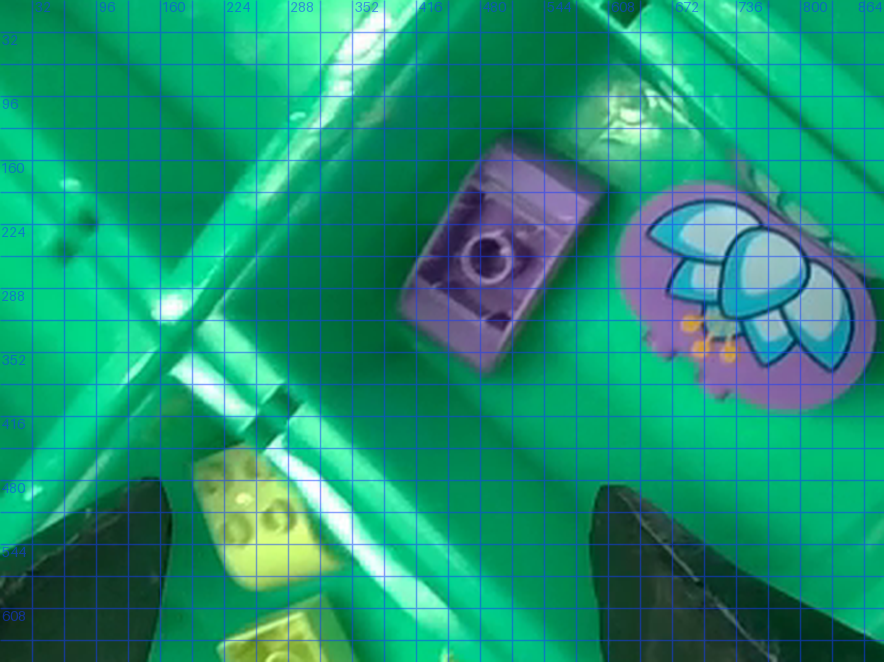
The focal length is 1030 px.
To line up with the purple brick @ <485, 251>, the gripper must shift right.
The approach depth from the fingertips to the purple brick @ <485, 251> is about 12.1cm.
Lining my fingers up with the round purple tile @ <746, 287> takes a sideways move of 8.3cm to the right.
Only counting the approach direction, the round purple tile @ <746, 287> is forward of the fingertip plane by 8.9cm.
